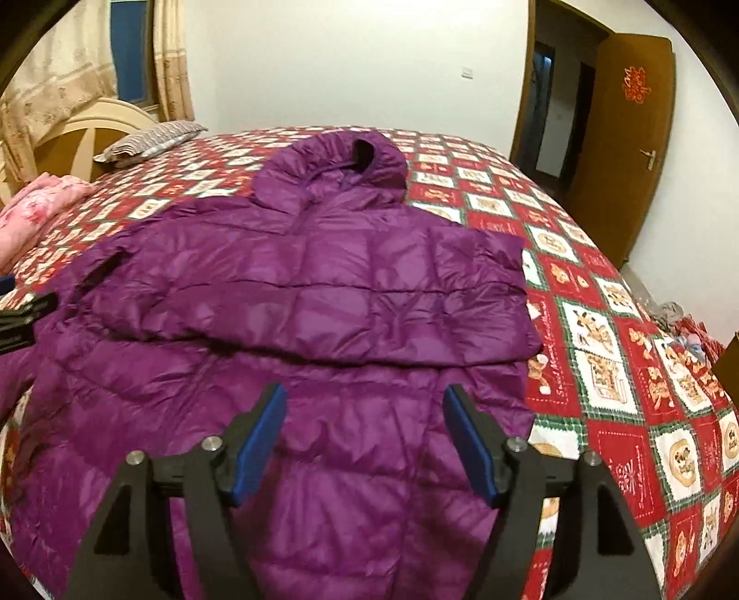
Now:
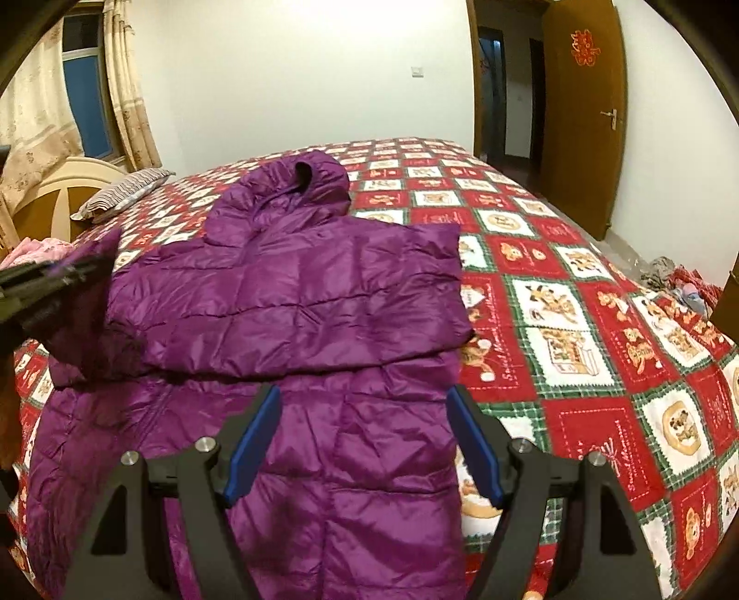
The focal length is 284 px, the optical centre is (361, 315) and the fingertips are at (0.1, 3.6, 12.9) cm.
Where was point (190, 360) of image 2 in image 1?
[247, 331]
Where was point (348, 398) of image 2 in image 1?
[436, 396]
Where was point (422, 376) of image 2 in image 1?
[500, 382]
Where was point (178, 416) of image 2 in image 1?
[230, 395]
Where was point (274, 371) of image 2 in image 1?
[352, 358]
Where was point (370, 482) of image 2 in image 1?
[453, 482]
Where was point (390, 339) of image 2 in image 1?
[472, 342]
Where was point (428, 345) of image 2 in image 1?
[507, 353]
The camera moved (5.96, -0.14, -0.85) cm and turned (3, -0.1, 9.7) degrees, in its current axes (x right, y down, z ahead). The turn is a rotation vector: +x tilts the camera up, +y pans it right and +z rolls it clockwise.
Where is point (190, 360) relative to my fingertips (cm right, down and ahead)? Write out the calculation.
Match in image 1: (247, 331)
Lens distortion: too large to triangulate
Depth ≈ 19.2 cm
Right of the camera ≈ -13.5 cm
Down from the camera ≈ 3.6 cm
From the fingertips = (right, down, depth) − fingertips = (-13.5, 3.6, 19.2) − (0.1, 3.6, 12.9) = (-13.6, 0.0, 6.3) cm
If I closed now, would that point be between the fingertips? no
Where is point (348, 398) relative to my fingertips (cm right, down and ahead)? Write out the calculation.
Match in image 1: (436, 396)
Lens distortion: small
Without the rotation = (436, 396) rotated by (-3, 0.1, -9.7) degrees = (452, 398)
Shift in x = 452 − 348 = 104 px
Pixels from centre = 452 − 361 = 91 px
Depth = (focal length × move right − pixels from centre × move ahead) ÷ shift = (284 × 5.96 − 91 × (-0.85)) ÷ 104 = (1692.64 − (-77.35)) ÷ 104 = 1769.99 ÷ 104 = 17.0 cm
Right of the camera = (x − centre x) × depth ÷ focal length = (348 − 361) × 17.0 ÷ 284 = -0.8 cm
Down from the camera = (y − centre y) × depth ÷ focal length = (398 − 315) × 17.0 ÷ 284 = 5.0 cm
From the fingertips = (right, down, depth) − fingertips = (-0.8, 5.0, 17.0) − (0.1, 3.6, 12.9) = (-0.9, 1.4, 4.1) cm
If I closed now, would that point be between the fingertips? no
